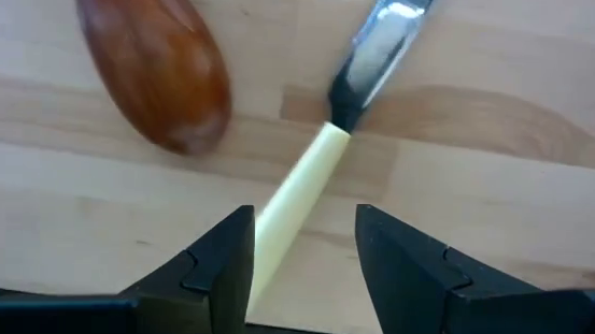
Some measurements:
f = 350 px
When the spot at <571, 133> and the spot at <132, 82> are compared by camera distance, the farther is the spot at <571, 133>.
The knife located at <340, 124> has a depth from the camera of 127 mm.
In this image, the depth of the spot at <91, 48> is roughly 111 mm.
The scene depth at the spot at <86, 52> is 119 mm.
Of the spot at <588, 136> and the spot at <163, 58>, the lower depth value goes to the spot at <163, 58>.
